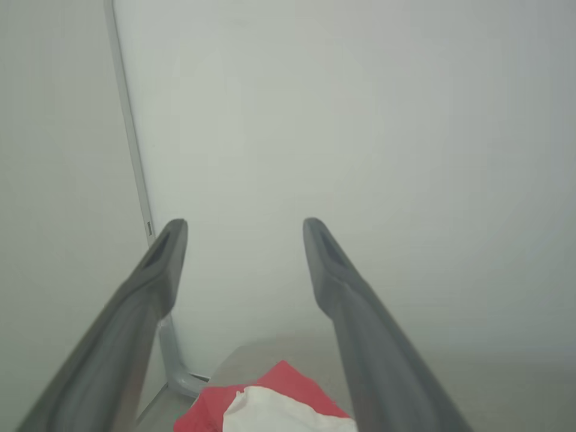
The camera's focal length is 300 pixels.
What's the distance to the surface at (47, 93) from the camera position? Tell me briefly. Depth: 47.8 centimetres.
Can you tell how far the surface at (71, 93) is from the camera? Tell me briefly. Around 52.0 centimetres.
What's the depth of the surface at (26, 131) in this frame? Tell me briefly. 44.8 centimetres.
